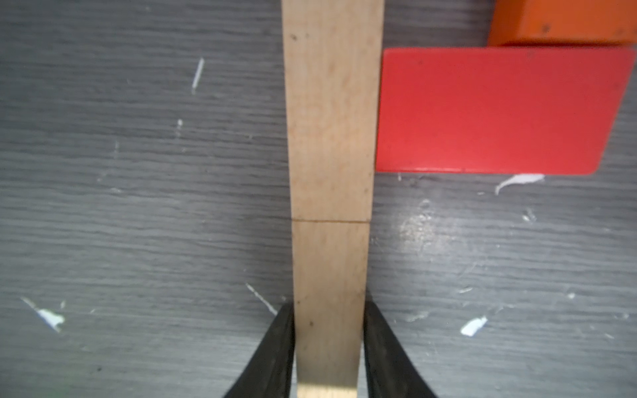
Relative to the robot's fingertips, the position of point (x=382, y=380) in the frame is lower.
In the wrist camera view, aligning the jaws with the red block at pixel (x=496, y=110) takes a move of 4 centimeters right and 8 centimeters up.
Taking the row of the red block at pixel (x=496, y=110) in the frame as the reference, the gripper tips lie below it.
